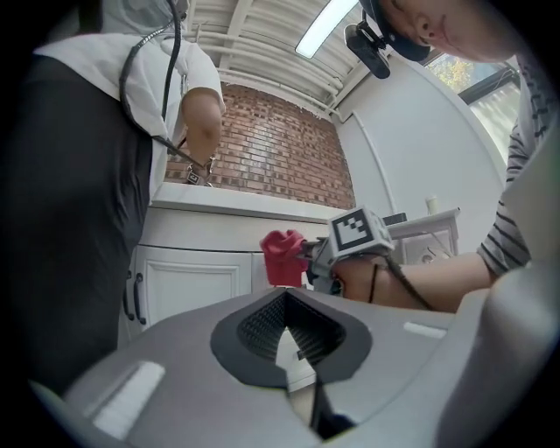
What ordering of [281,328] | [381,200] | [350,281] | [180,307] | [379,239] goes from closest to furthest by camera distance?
[281,328] → [379,239] → [350,281] → [180,307] → [381,200]

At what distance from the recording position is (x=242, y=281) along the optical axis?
30.5 centimetres

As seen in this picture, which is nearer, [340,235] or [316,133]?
[340,235]

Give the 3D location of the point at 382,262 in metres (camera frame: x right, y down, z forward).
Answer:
(0.154, 0.063, 0.164)

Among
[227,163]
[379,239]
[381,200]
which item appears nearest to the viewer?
[379,239]

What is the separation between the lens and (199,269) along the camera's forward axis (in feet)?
0.894

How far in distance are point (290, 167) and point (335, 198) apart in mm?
548

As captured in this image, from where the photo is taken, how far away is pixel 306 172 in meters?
1.186

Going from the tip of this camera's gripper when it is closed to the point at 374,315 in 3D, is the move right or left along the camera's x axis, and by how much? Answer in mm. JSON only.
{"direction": "right", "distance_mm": 45}

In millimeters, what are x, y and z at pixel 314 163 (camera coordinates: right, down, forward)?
(354, -595, 1276)

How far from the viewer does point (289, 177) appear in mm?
1081

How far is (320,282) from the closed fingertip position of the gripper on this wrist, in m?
0.132

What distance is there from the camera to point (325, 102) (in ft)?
5.890

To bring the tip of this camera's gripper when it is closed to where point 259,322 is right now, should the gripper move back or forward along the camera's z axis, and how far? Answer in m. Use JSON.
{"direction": "back", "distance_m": 0.041}

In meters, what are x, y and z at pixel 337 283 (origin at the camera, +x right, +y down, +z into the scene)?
(0.095, 0.105, 0.196)

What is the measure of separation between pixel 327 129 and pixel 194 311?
225.4 cm

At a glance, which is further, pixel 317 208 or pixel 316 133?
pixel 316 133

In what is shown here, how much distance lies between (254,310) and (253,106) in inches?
68.12

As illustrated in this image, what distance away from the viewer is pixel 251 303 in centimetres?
7.8

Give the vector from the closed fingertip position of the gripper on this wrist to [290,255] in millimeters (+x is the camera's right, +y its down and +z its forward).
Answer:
(12, 17, 153)

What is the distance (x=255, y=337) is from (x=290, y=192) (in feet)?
3.359

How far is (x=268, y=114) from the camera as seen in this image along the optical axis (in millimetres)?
1214

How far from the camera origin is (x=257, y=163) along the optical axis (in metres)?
0.987

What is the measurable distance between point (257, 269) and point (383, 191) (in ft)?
4.629

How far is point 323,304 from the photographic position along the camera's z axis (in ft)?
0.244

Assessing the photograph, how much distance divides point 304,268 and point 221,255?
7.84 inches

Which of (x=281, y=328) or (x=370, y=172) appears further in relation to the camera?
(x=370, y=172)
